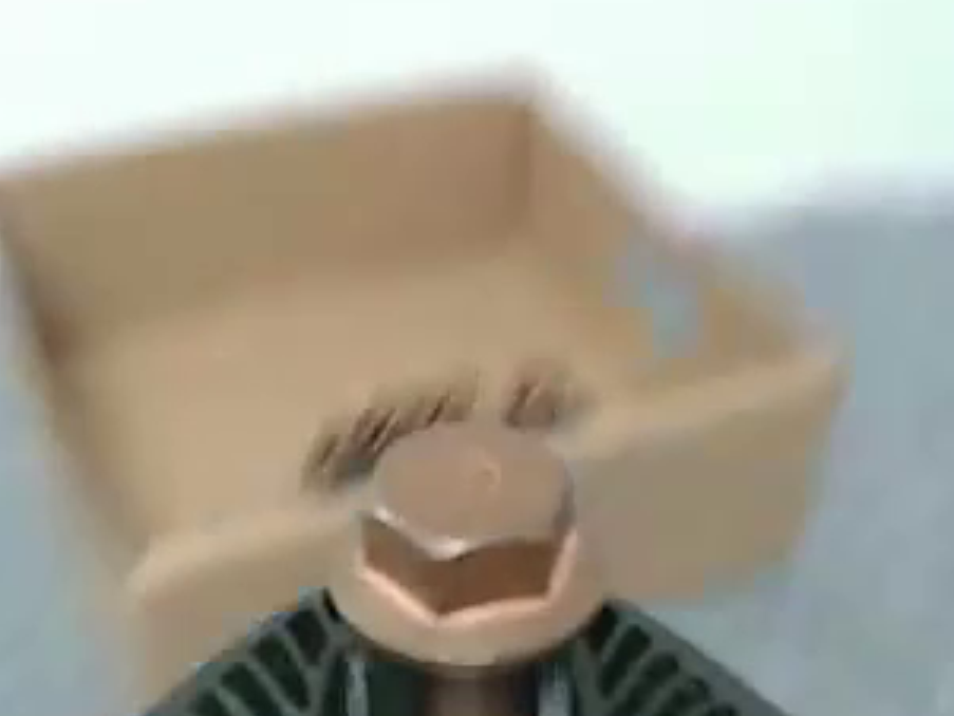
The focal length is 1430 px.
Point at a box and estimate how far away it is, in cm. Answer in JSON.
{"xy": [245, 302], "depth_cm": 50.1}
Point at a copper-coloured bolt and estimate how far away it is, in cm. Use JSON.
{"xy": [470, 578], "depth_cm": 11.3}
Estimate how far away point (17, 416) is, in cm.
45.4
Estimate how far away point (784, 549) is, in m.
0.416
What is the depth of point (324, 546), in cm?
32.2
